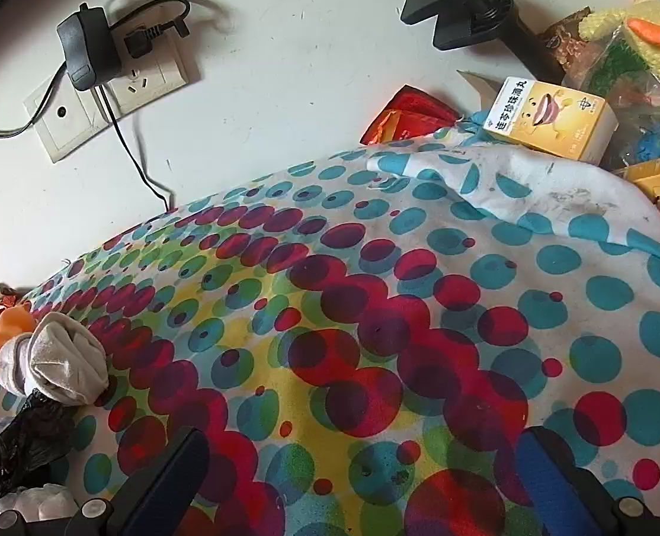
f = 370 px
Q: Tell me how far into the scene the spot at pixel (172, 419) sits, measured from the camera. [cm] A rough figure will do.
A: About 16 cm.
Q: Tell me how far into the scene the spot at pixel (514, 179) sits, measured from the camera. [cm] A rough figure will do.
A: About 20 cm.
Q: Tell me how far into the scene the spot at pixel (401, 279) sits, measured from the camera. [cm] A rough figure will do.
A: About 19 cm.
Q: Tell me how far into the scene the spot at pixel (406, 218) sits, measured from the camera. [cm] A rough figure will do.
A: About 23 cm.
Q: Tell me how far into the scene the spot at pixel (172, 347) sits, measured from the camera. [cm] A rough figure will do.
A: About 20 cm.
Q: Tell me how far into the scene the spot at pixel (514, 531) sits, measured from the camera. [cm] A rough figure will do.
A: About 8 cm.
